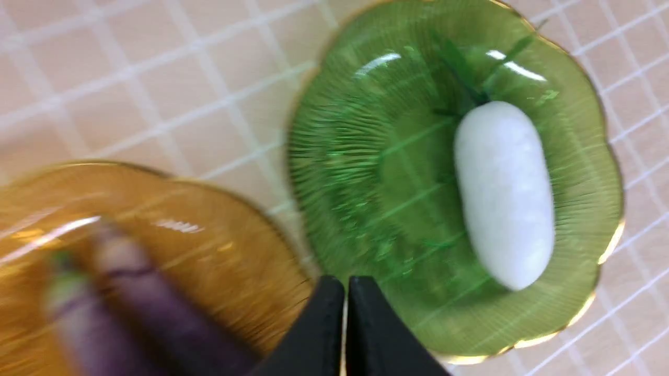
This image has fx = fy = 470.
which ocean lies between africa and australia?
the indian ocean

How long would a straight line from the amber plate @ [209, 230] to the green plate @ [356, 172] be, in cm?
roughly 9.8 centimeters

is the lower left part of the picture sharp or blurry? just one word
blurry

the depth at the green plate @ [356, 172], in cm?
roughly 30.2 centimeters

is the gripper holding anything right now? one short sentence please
no, the gripper doesn't seem to be holding anything.

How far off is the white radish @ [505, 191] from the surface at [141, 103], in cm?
roughly 22.1 centimeters

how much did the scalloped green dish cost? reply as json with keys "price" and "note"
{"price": null, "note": "can't tell the price from a photo"}

